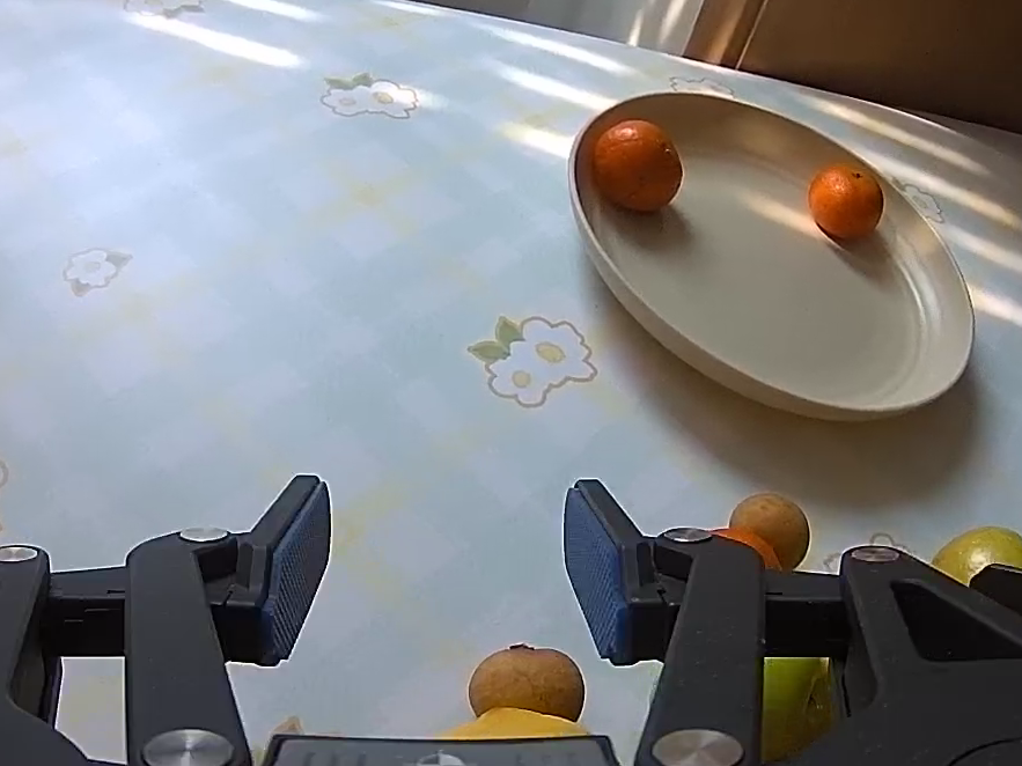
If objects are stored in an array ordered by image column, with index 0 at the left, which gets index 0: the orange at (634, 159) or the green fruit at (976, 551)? The orange.
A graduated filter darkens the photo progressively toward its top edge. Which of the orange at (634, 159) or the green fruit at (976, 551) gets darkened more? The orange.
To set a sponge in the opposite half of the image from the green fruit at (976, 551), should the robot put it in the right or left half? Left.
